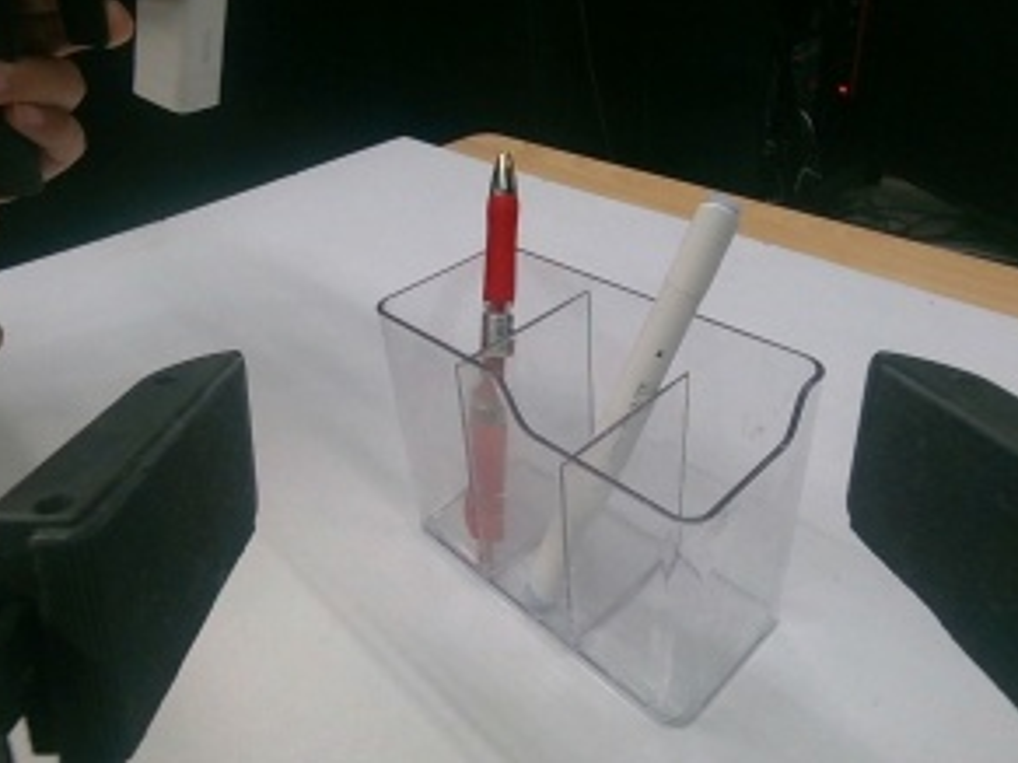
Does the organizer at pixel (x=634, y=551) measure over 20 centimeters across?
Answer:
no
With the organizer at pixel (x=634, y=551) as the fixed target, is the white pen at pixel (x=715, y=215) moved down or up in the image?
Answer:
down
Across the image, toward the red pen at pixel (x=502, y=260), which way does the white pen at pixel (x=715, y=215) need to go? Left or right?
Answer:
left
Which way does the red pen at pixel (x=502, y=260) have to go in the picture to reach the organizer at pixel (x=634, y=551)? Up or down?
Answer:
down
